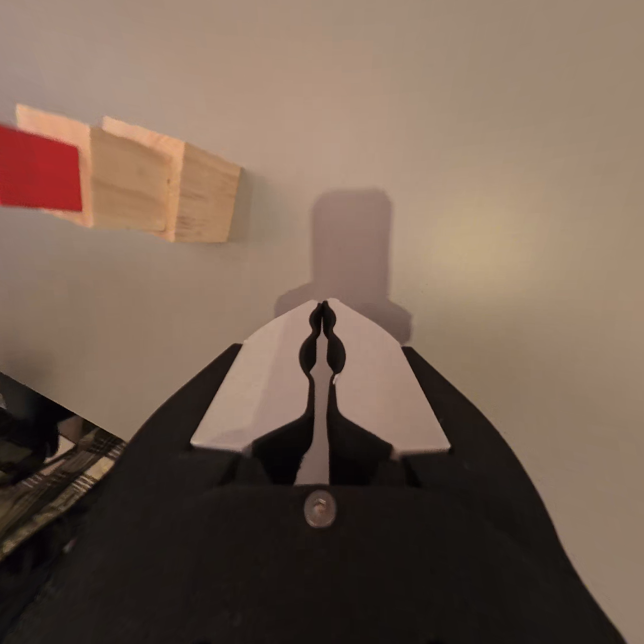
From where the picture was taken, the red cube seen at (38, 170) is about 96 mm away.
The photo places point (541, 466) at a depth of 178 mm.
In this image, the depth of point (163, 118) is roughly 185 mm.
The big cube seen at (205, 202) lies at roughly 161 mm from the camera.
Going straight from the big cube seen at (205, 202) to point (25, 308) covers 281 mm.
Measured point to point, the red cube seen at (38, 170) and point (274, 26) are 145 mm apart.
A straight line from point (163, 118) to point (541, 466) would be 345 mm long.
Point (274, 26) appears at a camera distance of 151 mm.
